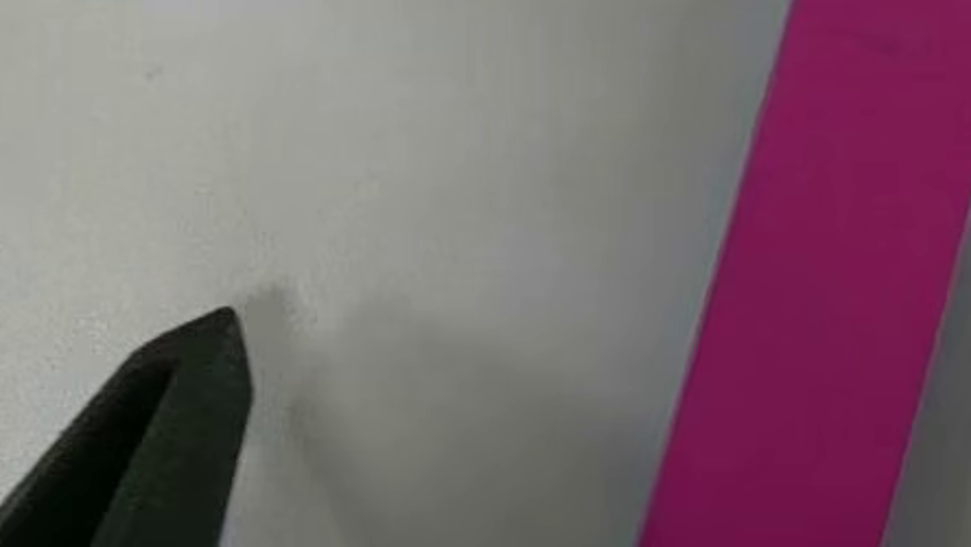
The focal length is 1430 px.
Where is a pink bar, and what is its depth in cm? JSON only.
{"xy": [766, 517], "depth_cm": 12.1}
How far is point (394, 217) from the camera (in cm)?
13.6
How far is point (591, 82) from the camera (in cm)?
13.8
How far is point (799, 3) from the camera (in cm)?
12.5
